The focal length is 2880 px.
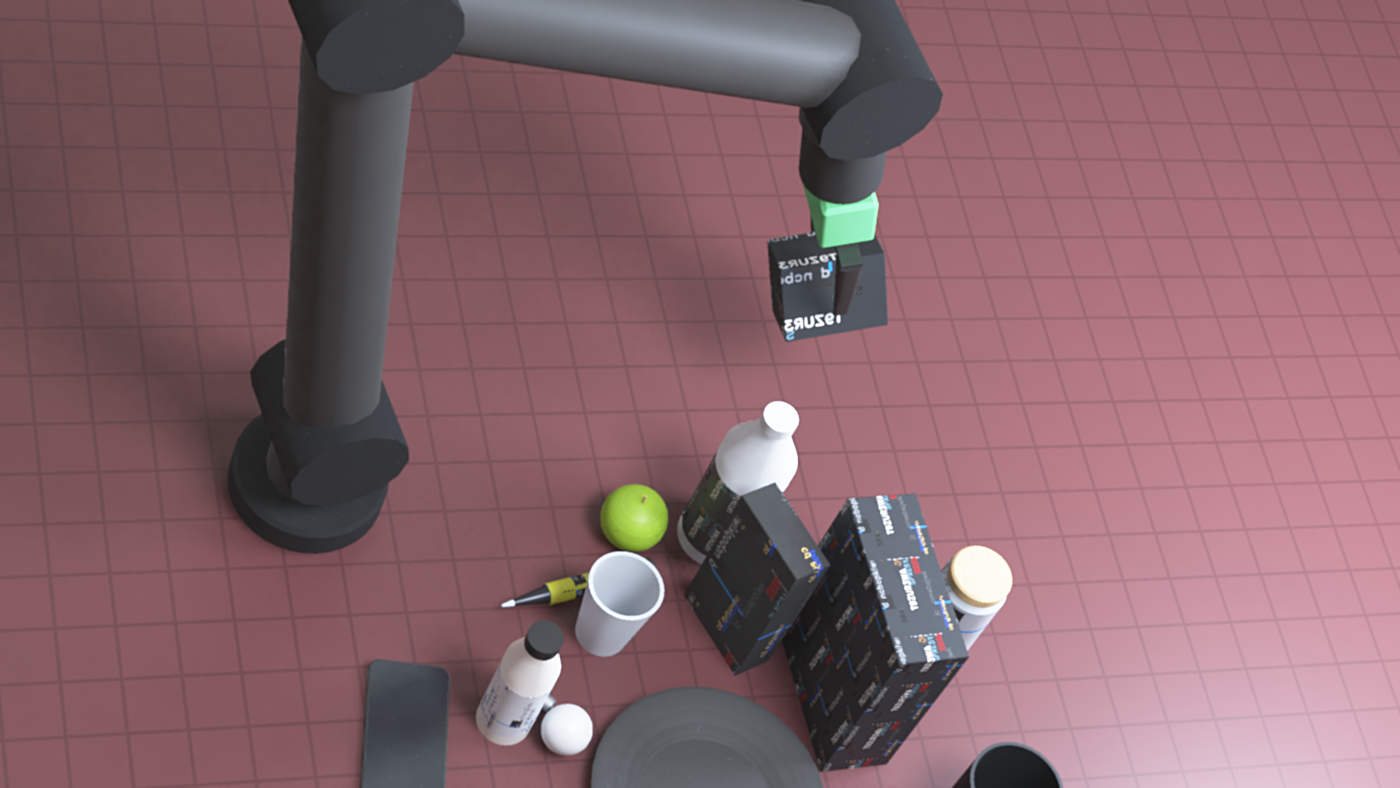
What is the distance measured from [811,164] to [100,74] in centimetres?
73.8

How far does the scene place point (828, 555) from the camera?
244.2cm

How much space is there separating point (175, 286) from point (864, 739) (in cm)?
73.2

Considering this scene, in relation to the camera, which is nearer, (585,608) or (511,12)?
(511,12)

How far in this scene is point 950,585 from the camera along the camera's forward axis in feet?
8.13

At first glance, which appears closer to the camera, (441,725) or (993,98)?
(441,725)

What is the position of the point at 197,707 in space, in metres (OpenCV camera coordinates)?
(-0.411, 0.256, 2.351)

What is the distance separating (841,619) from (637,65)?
0.59 m

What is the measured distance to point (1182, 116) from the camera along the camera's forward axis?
305.0cm

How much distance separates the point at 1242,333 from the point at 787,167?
492mm

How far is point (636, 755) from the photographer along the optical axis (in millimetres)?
2433

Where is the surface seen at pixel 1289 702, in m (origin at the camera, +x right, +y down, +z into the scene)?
(0.547, 0.286, 2.671)

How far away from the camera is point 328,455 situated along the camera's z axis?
2.34 meters

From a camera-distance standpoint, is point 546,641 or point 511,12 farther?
point 546,641

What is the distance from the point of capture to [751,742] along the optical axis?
97.33 inches

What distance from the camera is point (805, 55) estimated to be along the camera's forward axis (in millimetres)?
2158

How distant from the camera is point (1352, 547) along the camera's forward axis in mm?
2794
